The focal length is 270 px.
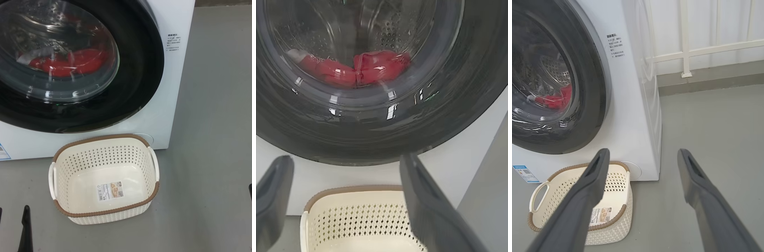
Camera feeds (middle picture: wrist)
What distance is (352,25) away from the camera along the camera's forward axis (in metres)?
0.492

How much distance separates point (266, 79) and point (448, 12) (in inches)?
12.35

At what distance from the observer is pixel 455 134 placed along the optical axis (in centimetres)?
47.9

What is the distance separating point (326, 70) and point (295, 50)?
0.065 meters

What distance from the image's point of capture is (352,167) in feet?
1.858

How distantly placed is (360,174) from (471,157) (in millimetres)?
223

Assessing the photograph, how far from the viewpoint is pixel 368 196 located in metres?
0.583

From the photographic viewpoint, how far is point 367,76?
0.523 metres

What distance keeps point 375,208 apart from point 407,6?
0.410 meters

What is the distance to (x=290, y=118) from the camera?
1.526 ft

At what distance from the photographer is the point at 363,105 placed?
1.629 ft

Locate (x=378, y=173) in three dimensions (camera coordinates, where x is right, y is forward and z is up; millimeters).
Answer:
(-7, 576, -99)

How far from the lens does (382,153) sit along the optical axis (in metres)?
0.498

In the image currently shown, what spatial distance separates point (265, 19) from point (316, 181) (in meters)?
0.343

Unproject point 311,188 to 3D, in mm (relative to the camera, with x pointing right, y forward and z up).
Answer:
(-160, 602, -142)

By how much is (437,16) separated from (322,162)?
325 mm

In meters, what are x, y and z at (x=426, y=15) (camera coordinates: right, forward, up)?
(0.074, 0.482, 0.187)

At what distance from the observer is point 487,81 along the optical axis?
0.440 metres
